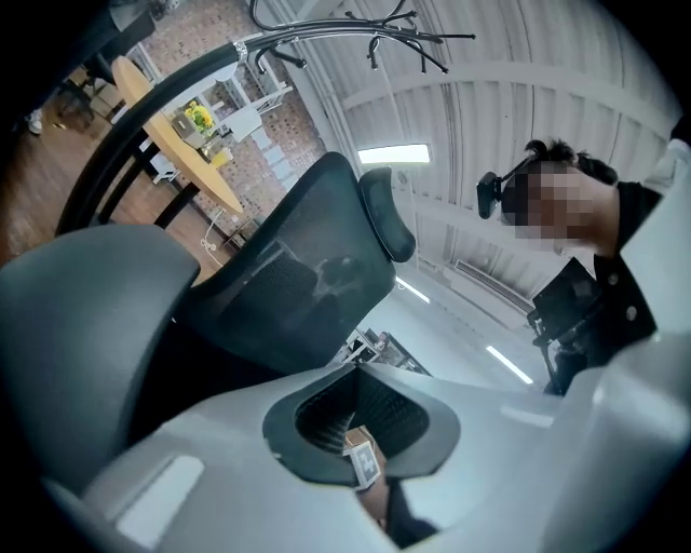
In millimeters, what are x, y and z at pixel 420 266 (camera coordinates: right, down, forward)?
(1441, -250, 3107)

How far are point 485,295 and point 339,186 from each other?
2.683m

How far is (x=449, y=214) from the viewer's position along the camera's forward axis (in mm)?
1874

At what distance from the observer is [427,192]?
2.123 meters

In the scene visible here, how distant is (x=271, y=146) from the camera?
182.9 cm

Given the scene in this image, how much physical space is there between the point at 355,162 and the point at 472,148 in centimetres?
171.6

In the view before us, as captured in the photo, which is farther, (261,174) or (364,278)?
(261,174)

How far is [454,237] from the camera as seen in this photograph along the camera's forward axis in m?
2.241

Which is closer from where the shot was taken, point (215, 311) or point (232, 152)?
point (215, 311)

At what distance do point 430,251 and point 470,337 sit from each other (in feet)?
7.221

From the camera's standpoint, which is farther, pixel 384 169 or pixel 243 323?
pixel 384 169

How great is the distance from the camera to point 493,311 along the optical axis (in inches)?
79.80

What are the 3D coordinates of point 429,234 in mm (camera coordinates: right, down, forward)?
(1424, -776, 2662)

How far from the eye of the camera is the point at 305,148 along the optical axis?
6.845 feet

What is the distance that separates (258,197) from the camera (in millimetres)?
2105

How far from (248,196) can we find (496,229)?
3.288 meters

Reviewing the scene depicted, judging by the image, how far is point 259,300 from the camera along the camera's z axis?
31.2cm

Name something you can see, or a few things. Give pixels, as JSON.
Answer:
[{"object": "mesh backrest", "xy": [303, 269]}]
